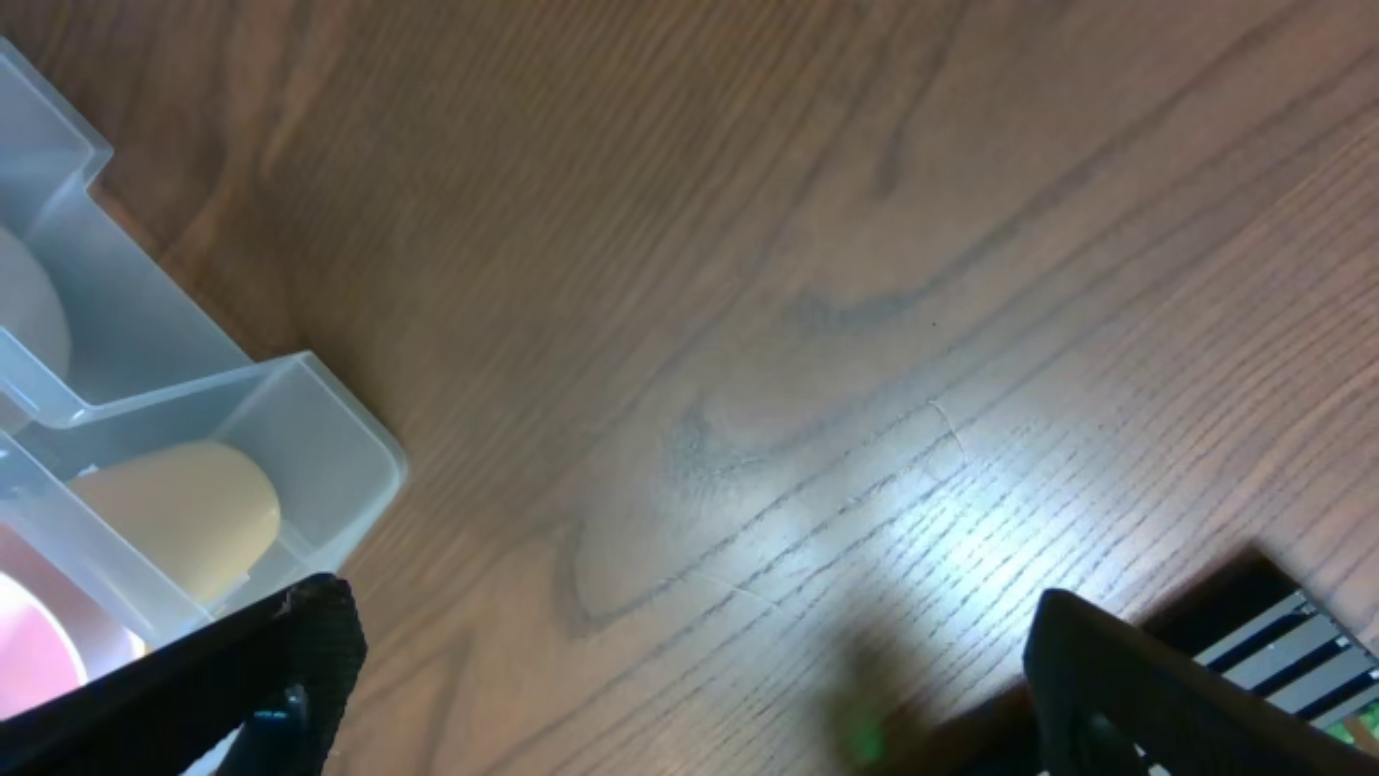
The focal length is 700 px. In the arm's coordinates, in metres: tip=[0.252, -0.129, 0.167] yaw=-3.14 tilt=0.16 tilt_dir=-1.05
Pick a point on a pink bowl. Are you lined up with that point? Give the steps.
Pink bowl: at (39, 664)
Going straight down, the gripper lands at: (723, 345)
Gap right in the image ≈ -0.195 m
Gap up in the image ≈ -0.078 m
Image right, in the arm's axes = (cos(yaw), sin(yaw)) = (cos(-3.14), sin(-3.14)) = (-1.000, -0.002)
Image up, in the arm's axes = (-sin(yaw), cos(yaw)) = (0.002, -1.000)
Move = gap right × image right + gap up × image up = -0.195 × (-1.000, -0.002) + (-0.078) × (0.002, -1.000) = (0.195, 0.078) m
New position = tip + move = (0.252, -0.129) + (0.195, 0.078) = (0.447, -0.051) m
Length of the move = √(0.195² + 0.078²) = 0.210 m
Lined up (within 0.02 m)? 0.210 ≥ 0.02, so no
